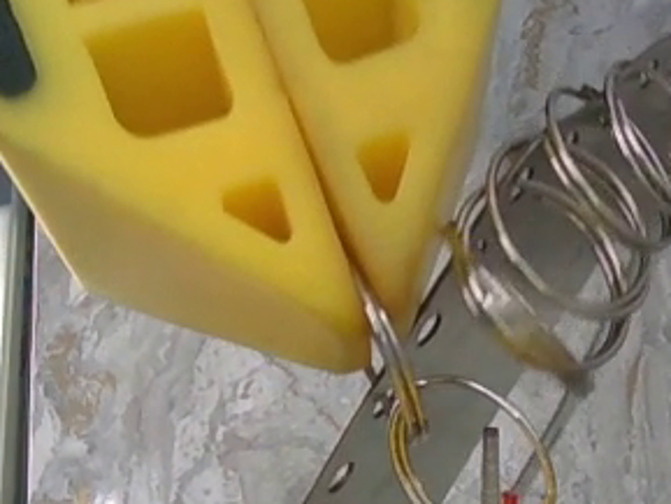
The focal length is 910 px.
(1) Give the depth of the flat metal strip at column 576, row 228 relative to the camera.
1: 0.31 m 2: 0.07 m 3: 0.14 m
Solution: 3: 0.14 m
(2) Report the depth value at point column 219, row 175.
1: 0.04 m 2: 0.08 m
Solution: 2: 0.08 m
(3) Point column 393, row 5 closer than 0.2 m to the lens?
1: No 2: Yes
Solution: 2: Yes
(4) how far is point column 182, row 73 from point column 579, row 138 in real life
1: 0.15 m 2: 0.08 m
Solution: 2: 0.08 m
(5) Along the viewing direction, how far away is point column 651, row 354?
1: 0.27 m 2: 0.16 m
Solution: 1: 0.27 m
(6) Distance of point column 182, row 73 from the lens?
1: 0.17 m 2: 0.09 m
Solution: 2: 0.09 m
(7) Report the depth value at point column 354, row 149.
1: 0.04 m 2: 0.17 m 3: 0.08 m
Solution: 3: 0.08 m
